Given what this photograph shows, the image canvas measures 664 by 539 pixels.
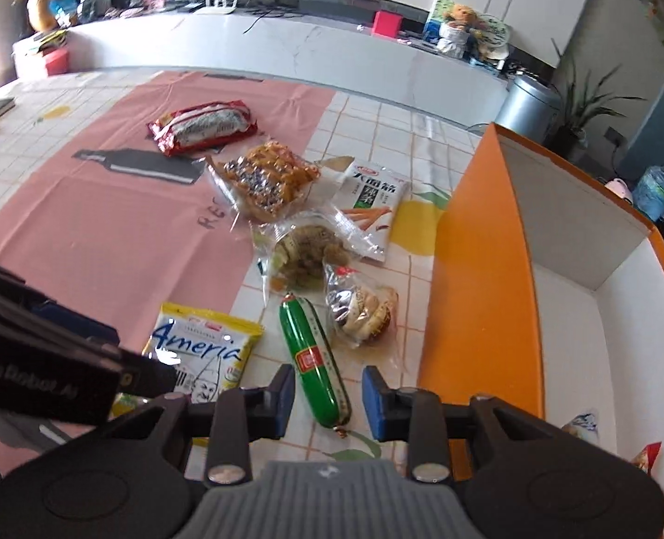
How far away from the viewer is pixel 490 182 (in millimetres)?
205

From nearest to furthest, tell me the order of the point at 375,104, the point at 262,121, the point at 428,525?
1. the point at 428,525
2. the point at 262,121
3. the point at 375,104

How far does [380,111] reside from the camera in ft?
1.52

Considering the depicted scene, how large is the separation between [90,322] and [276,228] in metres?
0.13

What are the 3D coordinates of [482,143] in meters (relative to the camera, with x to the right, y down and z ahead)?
(0.117, -0.100, 0.243)

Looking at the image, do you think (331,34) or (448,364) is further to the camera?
(331,34)

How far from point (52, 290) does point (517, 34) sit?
202.8 cm

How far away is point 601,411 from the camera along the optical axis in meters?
0.22

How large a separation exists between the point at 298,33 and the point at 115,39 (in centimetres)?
105.7

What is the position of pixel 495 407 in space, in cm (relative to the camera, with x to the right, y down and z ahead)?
(4.2, 3.4, 7.6)

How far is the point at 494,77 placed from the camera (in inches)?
52.64

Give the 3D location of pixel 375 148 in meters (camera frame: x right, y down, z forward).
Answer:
(0.051, -0.142, 0.389)

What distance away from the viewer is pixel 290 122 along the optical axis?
1.293 ft

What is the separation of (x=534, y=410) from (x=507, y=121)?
1.62m

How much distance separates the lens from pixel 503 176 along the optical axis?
185 mm

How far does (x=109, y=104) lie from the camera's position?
0.38 m

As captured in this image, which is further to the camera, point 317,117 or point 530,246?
point 317,117

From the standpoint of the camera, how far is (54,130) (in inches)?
12.99

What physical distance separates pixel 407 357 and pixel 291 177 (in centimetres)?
16.0

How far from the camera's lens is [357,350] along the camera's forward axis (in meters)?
0.22

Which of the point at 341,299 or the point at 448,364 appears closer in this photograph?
the point at 448,364

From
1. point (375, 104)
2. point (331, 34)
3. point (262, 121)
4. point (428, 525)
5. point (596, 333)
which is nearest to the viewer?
point (428, 525)

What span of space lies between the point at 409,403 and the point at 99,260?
0.24 m
